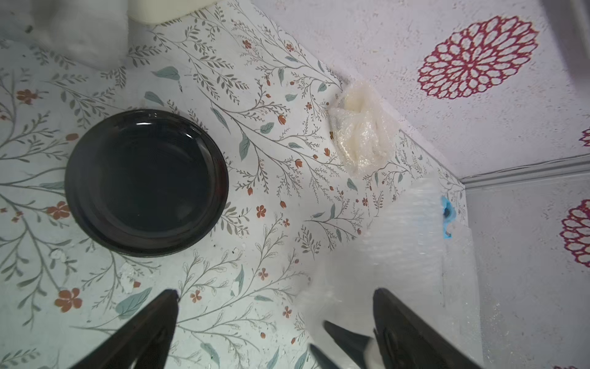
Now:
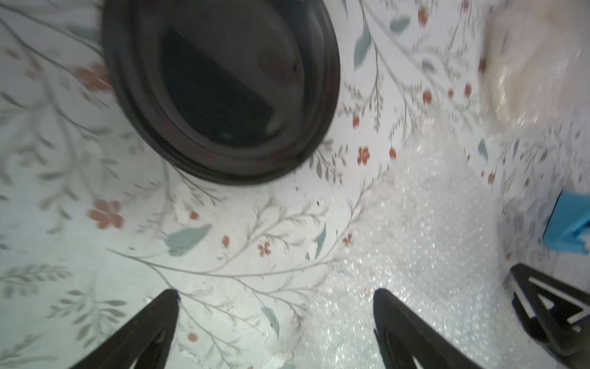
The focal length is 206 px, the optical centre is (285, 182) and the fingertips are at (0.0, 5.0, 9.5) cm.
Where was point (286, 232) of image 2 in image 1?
[211, 279]
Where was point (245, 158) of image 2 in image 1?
[170, 235]
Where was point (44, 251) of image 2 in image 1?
[19, 340]
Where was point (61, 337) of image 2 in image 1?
out of view
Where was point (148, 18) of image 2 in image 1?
[93, 166]
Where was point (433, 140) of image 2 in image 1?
[311, 188]
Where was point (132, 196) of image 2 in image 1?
[88, 281]
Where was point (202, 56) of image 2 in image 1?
[130, 182]
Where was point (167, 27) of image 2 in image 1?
[106, 169]
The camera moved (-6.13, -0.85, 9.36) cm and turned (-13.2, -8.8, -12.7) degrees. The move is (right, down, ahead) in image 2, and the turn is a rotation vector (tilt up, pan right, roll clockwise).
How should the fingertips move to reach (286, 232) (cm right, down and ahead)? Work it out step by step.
In image 1: (211, 279)
Lens distortion: small
Corrected for the turn = (211, 279) rotated by (13.2, 8.8, 12.7) degrees = (236, 210)
Disparity in x = 236 - 286 = -50 px
Pixels from centre = 236 - 285 = -49 px
Depth = (focal length · move right - pixels from centre · move ahead) / disparity = (206 · (-6.13) - (-49) · 9.36) / (-50) = (-1262.78 - (-458.64)) / (-50) = -804.14 / (-50) = 16.1 cm
Right of the camera ≈ 0.1 cm
Down from the camera ≈ 3.6 cm
Offset = (right, down, depth) - fingertips = (0.1, 3.6, 16.1) - (0.0, 5.0, 9.5) = (0.1, -1.4, 6.6) cm
Is that point where the fingertips would close? no
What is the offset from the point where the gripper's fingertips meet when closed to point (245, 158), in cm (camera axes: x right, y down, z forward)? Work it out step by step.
In image 1: (170, 235)
Lens distortion: small
Corrected for the turn = (170, 235) rotated by (13.2, 8.8, 12.7) degrees = (207, 164)
Disparity in x = 207 - 245 = -38 px
Pixels from centre = 207 - 285 = -78 px
Depth = (focal length · move right - pixels from centre · move ahead) / disparity = (206 · (-6.13) - (-78) · 9.36) / (-38) = (-1262.78 - (-730.08)) / (-38) = -532.7 / (-38) = 14.0 cm
Right of the camera = (x - centre x) · depth / focal length = (245 - 285) · 14.0 / 206 = -2.7 cm
Down from the camera = (y - centre y) · depth / focal length = (158 - 182) · 14.0 / 206 = -1.6 cm
Offset = (right, down, depth) - fingertips = (-2.7, -1.6, 14.0) - (0.0, 5.0, 9.5) = (-2.7, -6.6, 4.5) cm
Is that point where the fingertips would close? no
